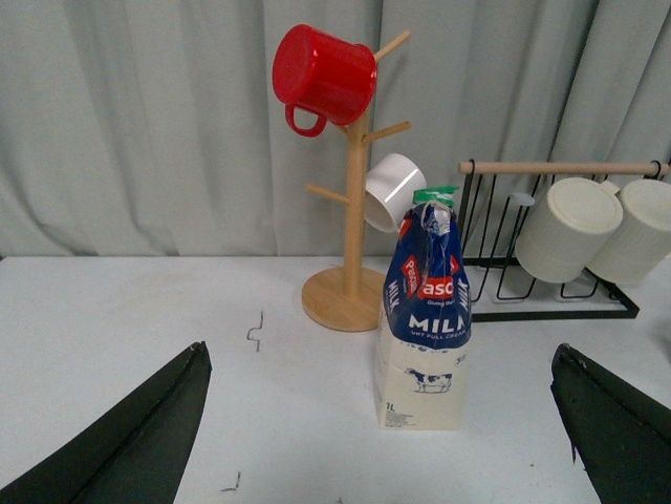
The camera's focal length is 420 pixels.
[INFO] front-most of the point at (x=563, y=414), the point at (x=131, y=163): The point at (x=563, y=414).
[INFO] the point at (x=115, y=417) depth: 2.9 inches.
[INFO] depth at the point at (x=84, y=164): 20.0 inches.
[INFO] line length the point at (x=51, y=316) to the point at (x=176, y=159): 9.6 inches.
